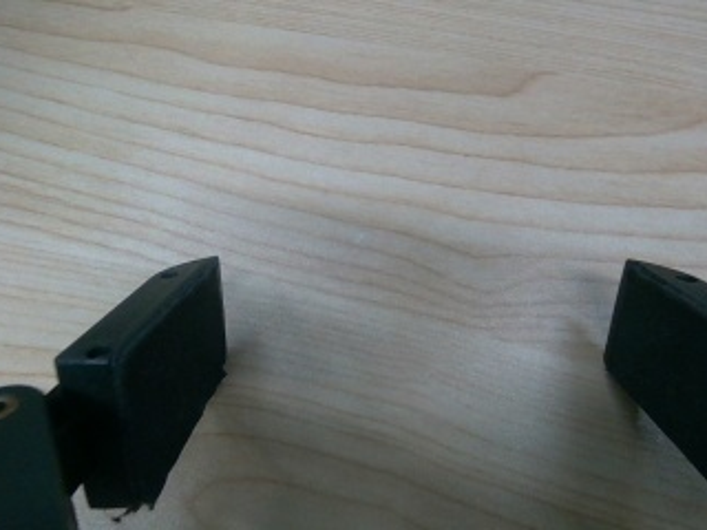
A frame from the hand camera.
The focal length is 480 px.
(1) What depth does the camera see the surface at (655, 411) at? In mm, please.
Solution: 76 millimetres.
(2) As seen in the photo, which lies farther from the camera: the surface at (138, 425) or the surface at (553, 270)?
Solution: The surface at (553, 270).
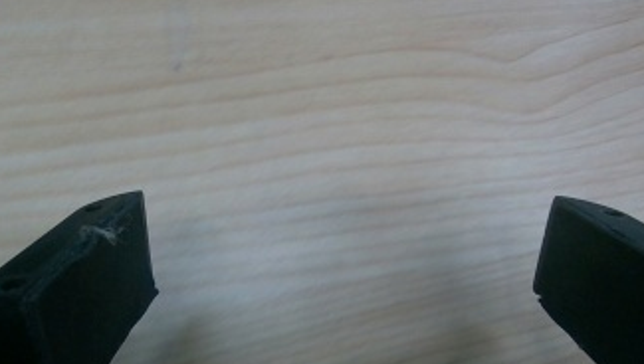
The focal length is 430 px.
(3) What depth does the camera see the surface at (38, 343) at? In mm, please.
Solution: 59 millimetres.
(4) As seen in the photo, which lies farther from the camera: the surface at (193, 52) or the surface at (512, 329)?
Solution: The surface at (193, 52).
